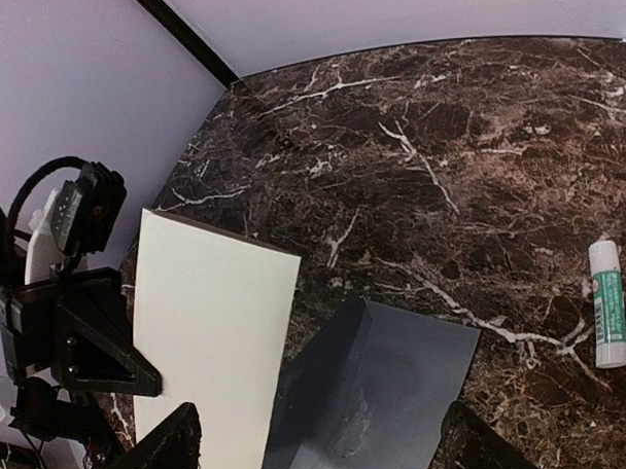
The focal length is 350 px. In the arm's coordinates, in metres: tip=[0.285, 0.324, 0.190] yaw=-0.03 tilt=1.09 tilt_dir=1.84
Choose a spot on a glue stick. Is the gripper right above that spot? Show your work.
Glue stick: at (602, 253)
Going straight down, the gripper lands at: (442, 429)
Gap right in the image ~ 0.144 m
Gap up in the image ~ 0.093 m
Image right, in the arm's axes = (cos(yaw), sin(yaw)) = (cos(-0.03), sin(-0.03)) = (1.000, -0.030)
Image up, in the arm's axes = (-sin(yaw), cos(yaw)) = (0.030, 1.000)
Move = gap right * image right + gap up * image up = 0.144 * (1.000, -0.030) + 0.093 * (0.030, 1.000) = (0.147, 0.089) m
Goal = tip + move = (0.285, 0.324) + (0.147, 0.089) = (0.432, 0.413) m
Length of the move = sqrt(0.147**2 + 0.089**2) = 0.172 m
Lined up (within 0.02 m)? 0.172 >= 0.02, so no
